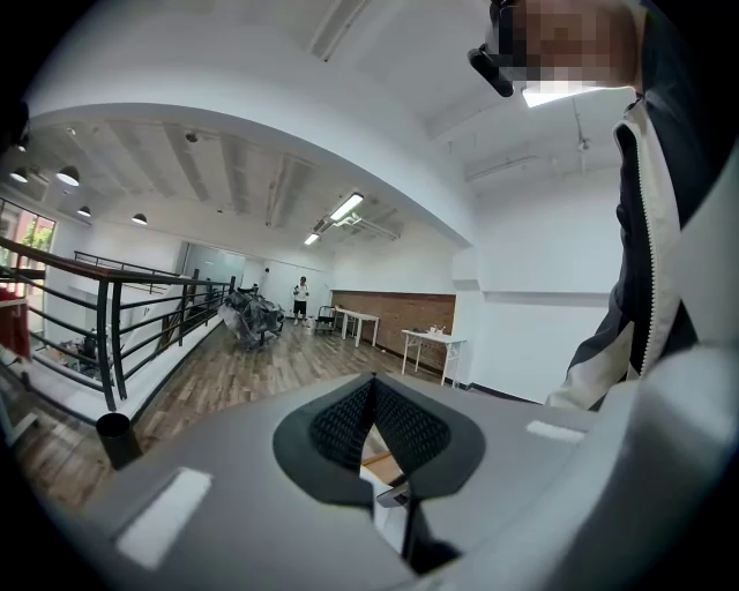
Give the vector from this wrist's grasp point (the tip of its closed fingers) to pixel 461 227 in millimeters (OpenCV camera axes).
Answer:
(1171, -881, 1980)

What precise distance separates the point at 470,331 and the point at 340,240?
483.5cm

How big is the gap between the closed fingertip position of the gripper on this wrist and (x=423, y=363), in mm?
3389

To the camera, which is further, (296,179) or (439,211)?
(296,179)

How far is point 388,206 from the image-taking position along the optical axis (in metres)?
3.413

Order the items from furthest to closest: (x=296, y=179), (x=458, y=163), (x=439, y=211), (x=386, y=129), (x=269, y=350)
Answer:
1. (x=296, y=179)
2. (x=269, y=350)
3. (x=458, y=163)
4. (x=439, y=211)
5. (x=386, y=129)

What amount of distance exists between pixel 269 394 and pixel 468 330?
2.659 m

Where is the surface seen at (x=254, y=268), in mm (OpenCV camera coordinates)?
(-3776, -706, 4956)

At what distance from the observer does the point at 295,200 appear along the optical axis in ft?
12.819

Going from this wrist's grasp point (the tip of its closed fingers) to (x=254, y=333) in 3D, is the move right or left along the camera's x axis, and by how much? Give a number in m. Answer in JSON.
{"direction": "left", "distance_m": 1.994}

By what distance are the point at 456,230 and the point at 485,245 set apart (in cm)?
70.0

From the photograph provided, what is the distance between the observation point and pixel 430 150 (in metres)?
1.752

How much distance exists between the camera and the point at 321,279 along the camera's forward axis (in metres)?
5.941

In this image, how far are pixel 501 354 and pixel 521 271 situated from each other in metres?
1.164

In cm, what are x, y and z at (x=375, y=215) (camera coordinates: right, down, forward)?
(8.5, -176.3, 389.0)

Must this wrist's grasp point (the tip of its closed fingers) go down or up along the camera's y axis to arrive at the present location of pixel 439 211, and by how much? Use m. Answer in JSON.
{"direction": "up", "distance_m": 0.944}

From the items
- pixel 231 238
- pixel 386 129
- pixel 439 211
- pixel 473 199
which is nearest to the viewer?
pixel 386 129

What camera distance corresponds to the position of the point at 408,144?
1548mm

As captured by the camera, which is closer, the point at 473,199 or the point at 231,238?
the point at 473,199

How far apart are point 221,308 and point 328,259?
4.167 m

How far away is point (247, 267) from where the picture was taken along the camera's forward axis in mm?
4853

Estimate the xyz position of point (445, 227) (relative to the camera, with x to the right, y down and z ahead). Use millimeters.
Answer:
(897, -769, 1986)

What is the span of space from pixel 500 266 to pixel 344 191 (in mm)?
3216

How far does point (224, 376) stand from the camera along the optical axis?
1.495 meters

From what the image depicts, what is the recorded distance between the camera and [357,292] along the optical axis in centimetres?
539.0

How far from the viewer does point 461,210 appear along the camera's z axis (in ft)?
6.943

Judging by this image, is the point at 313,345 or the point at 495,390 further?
the point at 313,345
